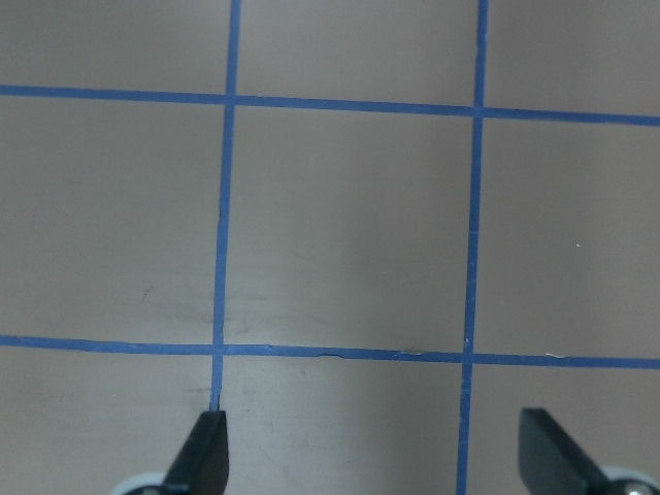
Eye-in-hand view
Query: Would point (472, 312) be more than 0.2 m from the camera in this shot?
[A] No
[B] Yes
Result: B
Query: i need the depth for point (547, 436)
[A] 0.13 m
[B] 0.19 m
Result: A
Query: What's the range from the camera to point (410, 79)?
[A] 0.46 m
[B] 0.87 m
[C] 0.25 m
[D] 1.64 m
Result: A
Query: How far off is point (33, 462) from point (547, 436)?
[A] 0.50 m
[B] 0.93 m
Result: A
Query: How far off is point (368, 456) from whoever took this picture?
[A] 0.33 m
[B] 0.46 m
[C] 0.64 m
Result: B
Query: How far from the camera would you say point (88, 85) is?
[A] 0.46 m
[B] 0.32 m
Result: A
